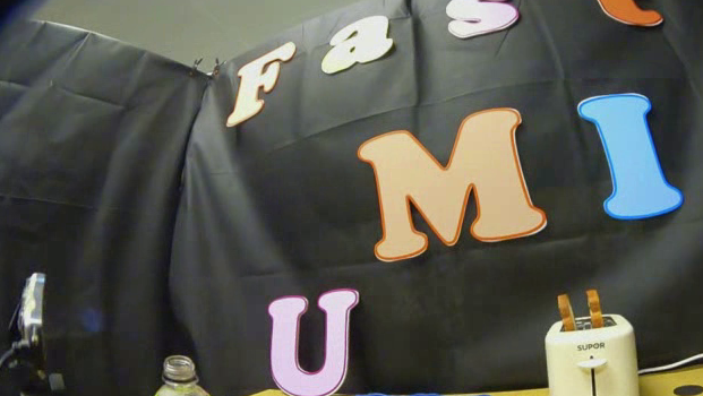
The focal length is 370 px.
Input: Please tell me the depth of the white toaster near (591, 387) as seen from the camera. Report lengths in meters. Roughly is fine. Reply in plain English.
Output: In this image, the depth of the white toaster near (591, 387) is roughly 0.31 m.
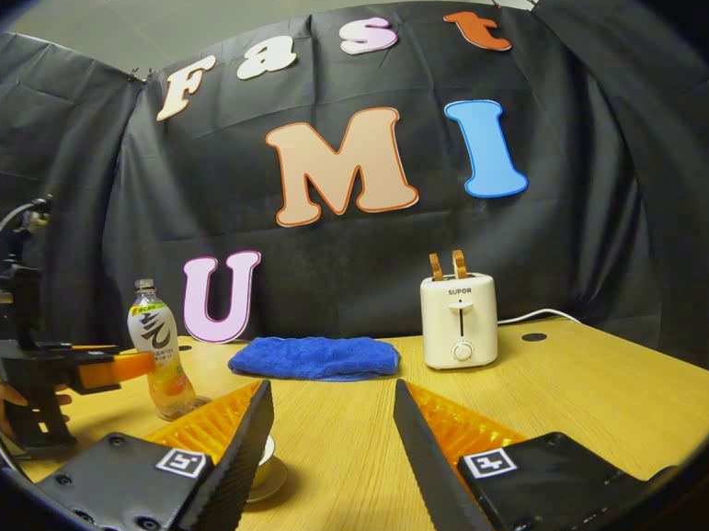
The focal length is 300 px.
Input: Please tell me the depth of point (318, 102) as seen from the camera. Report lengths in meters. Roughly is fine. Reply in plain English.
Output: In this image, the depth of point (318, 102) is roughly 0.80 m.
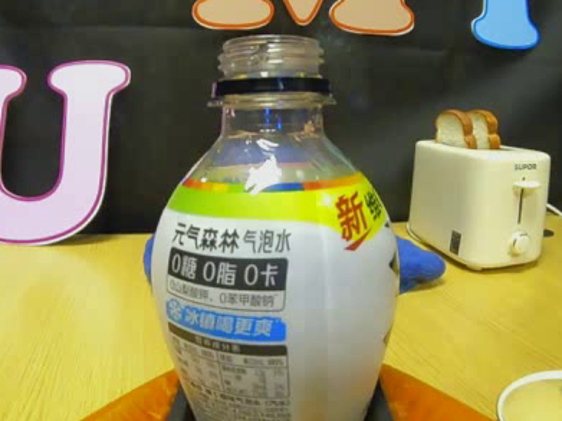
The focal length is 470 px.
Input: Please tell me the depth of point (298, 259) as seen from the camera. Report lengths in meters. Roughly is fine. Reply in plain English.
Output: In this image, the depth of point (298, 259) is roughly 0.09 m.
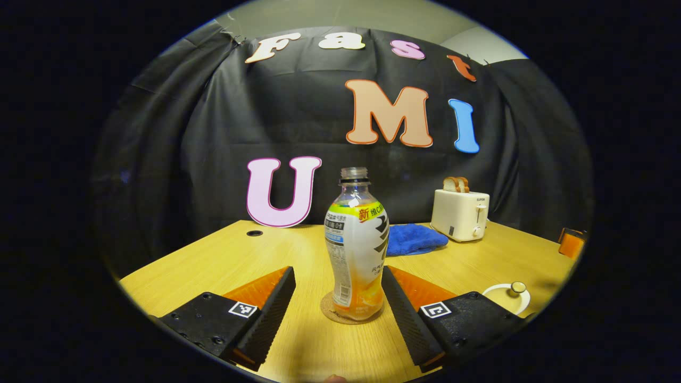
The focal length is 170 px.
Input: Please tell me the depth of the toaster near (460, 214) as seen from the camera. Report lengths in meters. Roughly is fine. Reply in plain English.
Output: In this image, the depth of the toaster near (460, 214) is roughly 0.41 m.
